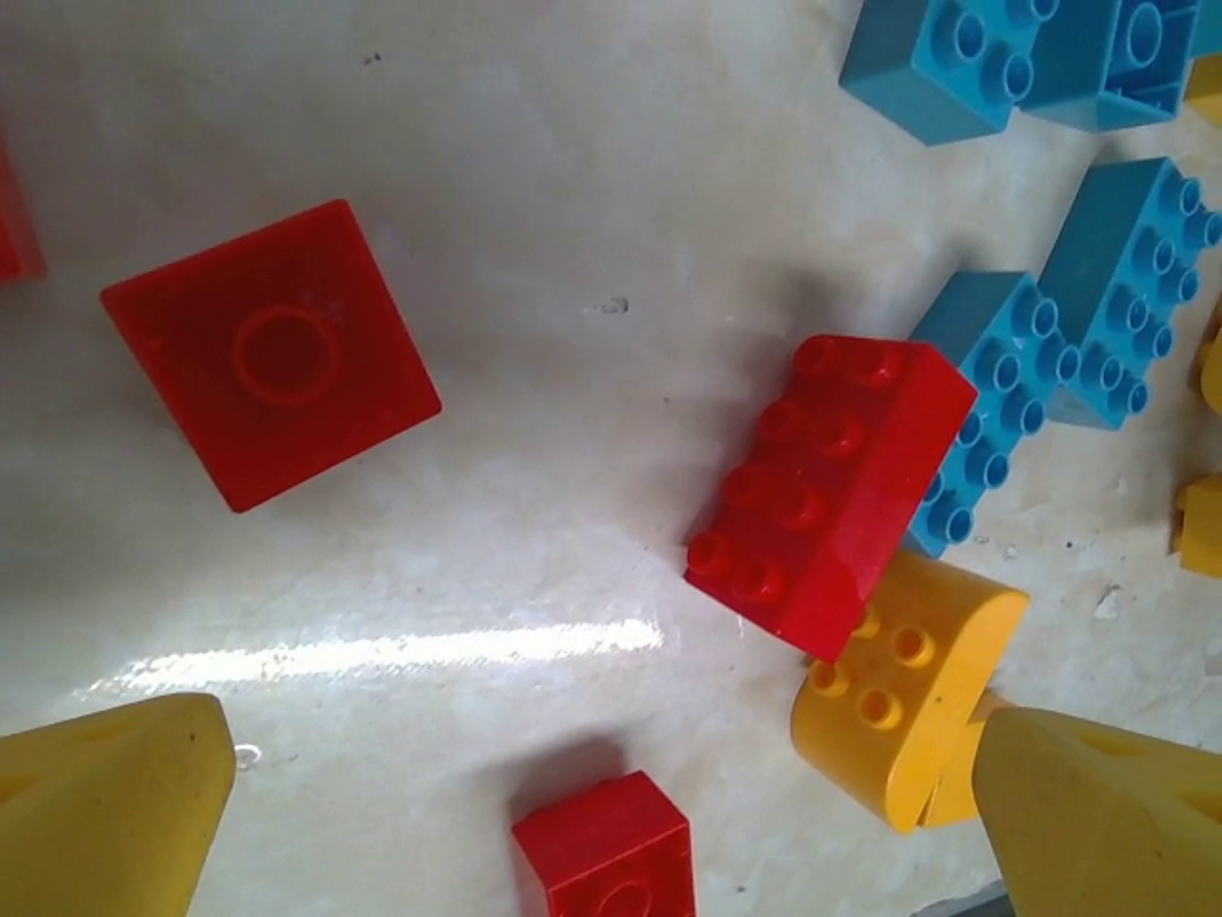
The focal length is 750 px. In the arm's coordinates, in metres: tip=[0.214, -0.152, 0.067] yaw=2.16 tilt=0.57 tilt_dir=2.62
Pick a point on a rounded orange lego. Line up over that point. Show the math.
Rounded orange lego: at (907, 688)
Spot straight below the gripper: (455, 590)
Offset right in the picture ≈ 0.095 m
Offset up in the picture ≈ -0.032 m
Picture right, in the arm's axes = (cos(yaw), sin(yaw)) = (cos(2.16), sin(2.16)) = (-0.556, 0.831)
Picture up, in the arm's axes = (-sin(yaw), cos(yaw)) = (-0.831, -0.556)
Move = offset right × picture right + offset up × picture up = 0.095 × (-0.556, 0.831) + (-0.032) × (-0.831, -0.556) = (-0.026, 0.097) m
New position = tip + move = (0.214, -0.152) + (-0.026, 0.097) = (0.188, -0.055) m
Distance to move = √((-0.026)² + 0.097²) = 0.100 m
Lined up to begin with (within 0.02 m)? 0.100 ≥ 0.02, so no
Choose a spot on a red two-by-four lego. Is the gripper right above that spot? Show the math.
Red two-by-four lego: at (831, 488)
Spot straight below the gripper: (455, 590)
Offset right in the picture ≈ 0.067 m
Offset up in the picture ≈ 0.018 m
Picture right, in the arm's axes = (cos(yaw), sin(yaw)) = (cos(2.16), sin(2.16)) = (-0.556, 0.831)
Picture up, in the arm's axes = (-sin(yaw), cos(yaw)) = (-0.831, -0.556)
Move = offset right × picture right + offset up × picture up = 0.067 × (-0.556, 0.831) + 0.018 × (-0.831, -0.556) = (-0.052, 0.046) m
New position = tip + move = (0.214, -0.152) + (-0.052, 0.046) = (0.162, -0.106) m
Distance to move = √((-0.052)² + 0.046²) = 0.069 m
Lined up (within 0.02 m)? 0.069 ≥ 0.02, so no
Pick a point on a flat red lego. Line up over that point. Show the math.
Flat red lego: at (272, 354)
Spot straight below the gripper: (455, 590)
Offset right in the picture ≈ -0.031 m
Offset up in the picture ≈ 0.046 m
Picture right, in the arm's axes = (cos(yaw), sin(yaw)) = (cos(2.16), sin(2.16)) = (-0.556, 0.831)
Picture up, in the arm's axes = (-sin(yaw), cos(yaw)) = (-0.831, -0.556)
Move = offset right × picture right + offset up × picture up = -0.031 × (-0.556, 0.831) + 0.046 × (-0.831, -0.556) = (-0.021, -0.051) m
New position = tip + move = (0.214, -0.152) + (-0.021, -0.051) = (0.193, -0.203) m
Distance to move = √((-0.021)² + (-0.051)²) = 0.055 m
Lined up to begin with (within 0.02 m)? 0.055 ≥ 0.02, so no
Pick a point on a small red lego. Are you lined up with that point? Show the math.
Small red lego: at (608, 860)
Spot straight below the gripper: (455, 590)
Offset right in the picture ≈ 0.020 m
Offset up in the picture ≈ -0.052 m
Picture right, in the arm's axes = (cos(yaw), sin(yaw)) = (cos(2.16), sin(2.16)) = (-0.556, 0.831)
Picture up, in the arm's axes = (-sin(yaw), cos(yaw)) = (-0.831, -0.556)
Move = offset right × picture right + offset up × picture up = 0.020 × (-0.556, 0.831) + (-0.052) × (-0.831, -0.556) = (0.032, 0.046) m
New position = tip + move = (0.214, -0.152) + (0.032, 0.046) = (0.246, -0.106) m
Distance to move = √(0.032² + 0.046²) = 0.056 m
Lined up (within 0.02 m)? 0.056 ≥ 0.02, so no
